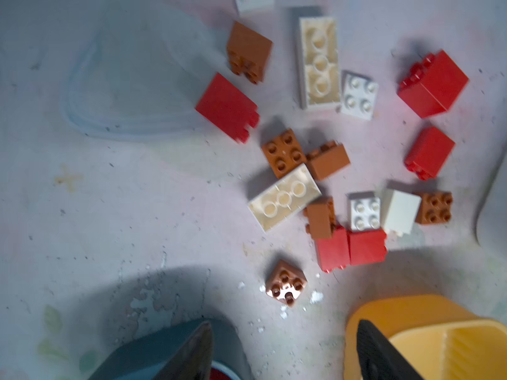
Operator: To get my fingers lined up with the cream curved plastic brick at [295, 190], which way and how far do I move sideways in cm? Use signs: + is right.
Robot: 1.3
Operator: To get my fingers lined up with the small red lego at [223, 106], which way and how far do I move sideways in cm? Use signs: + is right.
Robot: -4.6
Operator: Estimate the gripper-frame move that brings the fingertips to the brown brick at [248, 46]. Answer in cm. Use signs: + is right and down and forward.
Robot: -2.5, -11.8, 14.0
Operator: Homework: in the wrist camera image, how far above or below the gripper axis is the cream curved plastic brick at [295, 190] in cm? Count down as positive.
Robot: -1.0
